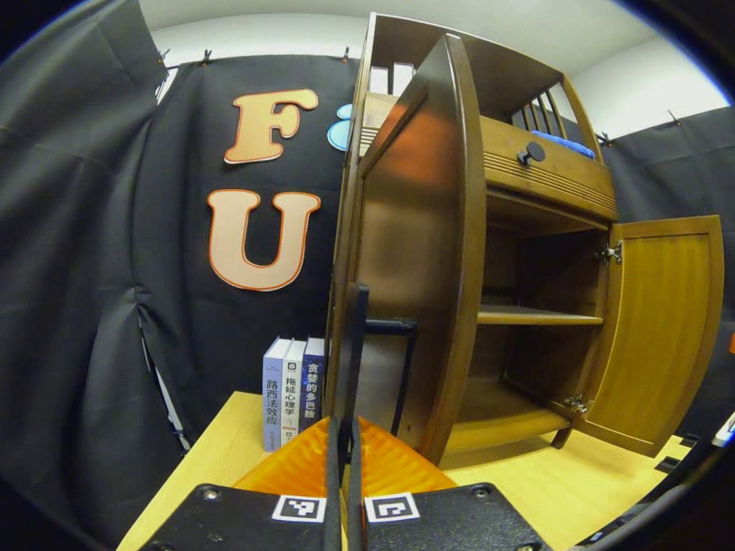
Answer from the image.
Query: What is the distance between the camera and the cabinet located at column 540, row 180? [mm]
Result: Roughly 421 millimetres.
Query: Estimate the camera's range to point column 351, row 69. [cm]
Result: Close to 78.2 centimetres.
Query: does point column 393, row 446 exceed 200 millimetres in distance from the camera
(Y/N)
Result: N.
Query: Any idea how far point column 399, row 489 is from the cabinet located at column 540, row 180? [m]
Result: roughly 0.528 metres
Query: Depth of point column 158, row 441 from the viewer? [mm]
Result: Approximately 586 millimetres.
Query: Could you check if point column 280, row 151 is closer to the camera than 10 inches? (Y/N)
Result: N.
